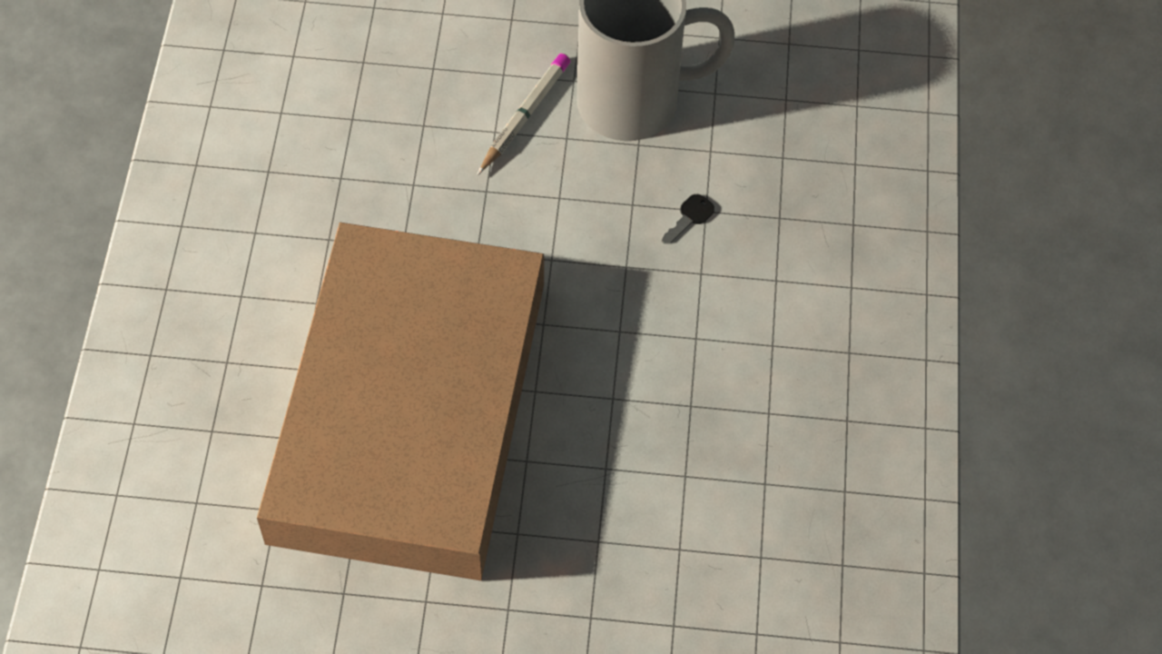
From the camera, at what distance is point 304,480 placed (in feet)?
3.804

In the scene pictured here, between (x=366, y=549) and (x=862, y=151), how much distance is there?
448 millimetres

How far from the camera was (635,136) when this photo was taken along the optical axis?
1.335 meters

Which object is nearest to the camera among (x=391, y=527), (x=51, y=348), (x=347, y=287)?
(x=391, y=527)

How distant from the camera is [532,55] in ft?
4.511

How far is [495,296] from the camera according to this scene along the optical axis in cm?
122.6

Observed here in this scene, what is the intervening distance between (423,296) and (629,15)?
0.840 feet

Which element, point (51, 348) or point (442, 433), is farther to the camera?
point (51, 348)

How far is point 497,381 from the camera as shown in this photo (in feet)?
3.922

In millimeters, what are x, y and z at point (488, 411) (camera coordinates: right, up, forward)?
(-56, -52, 1185)

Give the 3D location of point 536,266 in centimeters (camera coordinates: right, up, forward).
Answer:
(-2.9, 3.9, 123.8)

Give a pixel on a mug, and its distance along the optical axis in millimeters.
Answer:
(642,72), 1273 millimeters

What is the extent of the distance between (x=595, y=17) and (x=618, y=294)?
193mm

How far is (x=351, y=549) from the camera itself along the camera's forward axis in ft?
3.818

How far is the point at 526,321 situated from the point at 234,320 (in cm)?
19.7

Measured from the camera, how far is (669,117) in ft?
4.401

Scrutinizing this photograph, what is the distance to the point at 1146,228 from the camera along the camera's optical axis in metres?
2.208

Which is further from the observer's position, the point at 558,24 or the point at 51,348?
the point at 51,348

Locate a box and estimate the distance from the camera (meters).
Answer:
[405,402], 1.187 meters
